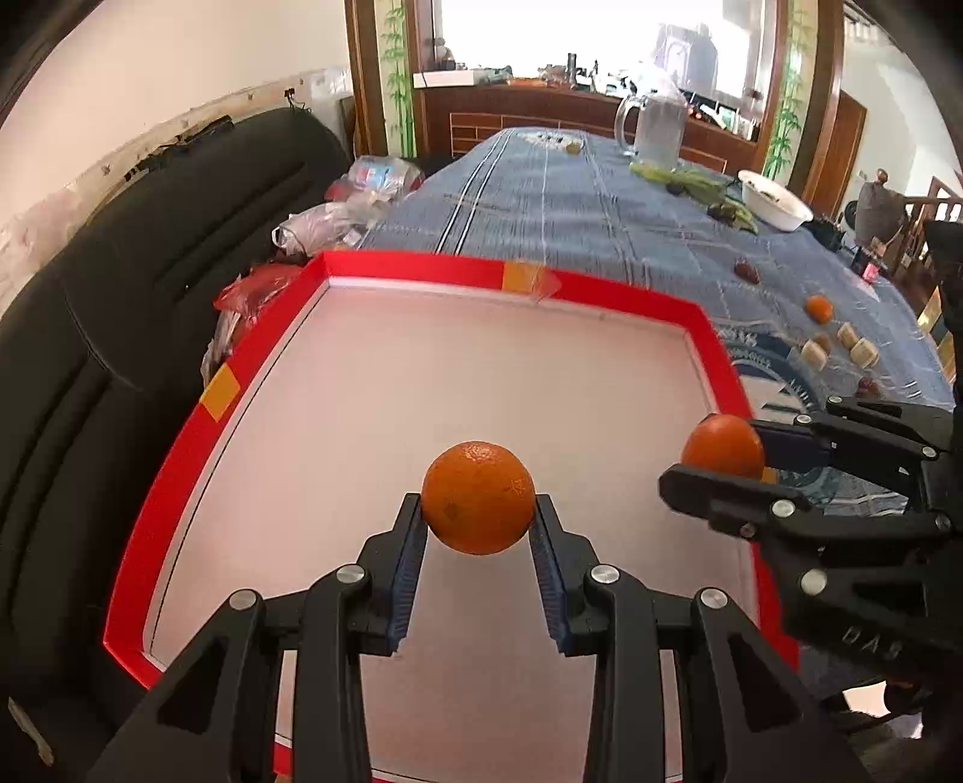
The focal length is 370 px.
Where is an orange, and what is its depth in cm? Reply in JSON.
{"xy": [476, 490], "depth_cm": 9.5}
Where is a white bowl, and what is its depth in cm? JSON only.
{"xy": [757, 188], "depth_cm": 40.8}
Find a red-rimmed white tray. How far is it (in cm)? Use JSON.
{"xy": [383, 360], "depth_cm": 19.2}
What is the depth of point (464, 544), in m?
0.099
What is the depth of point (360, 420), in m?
0.167
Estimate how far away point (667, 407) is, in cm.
18.2
